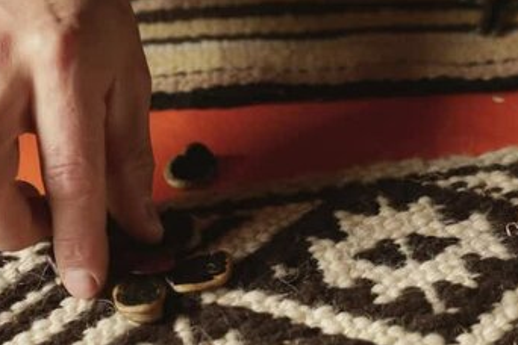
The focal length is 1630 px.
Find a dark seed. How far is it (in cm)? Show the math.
Location: (200, 273)
Endpoints: (168, 283), (230, 262)
Span in the image = sqrt((230 - 168)**2 + (283 - 262)**2) = 65 px
Actual span ~ 2.4 cm
Distance from the camera = focal length * actual span / span in the image = 1630 * 2.4 / 65 = 60.2 cm
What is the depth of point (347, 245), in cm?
61.5
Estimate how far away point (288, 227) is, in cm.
62.6
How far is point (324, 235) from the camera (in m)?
0.620
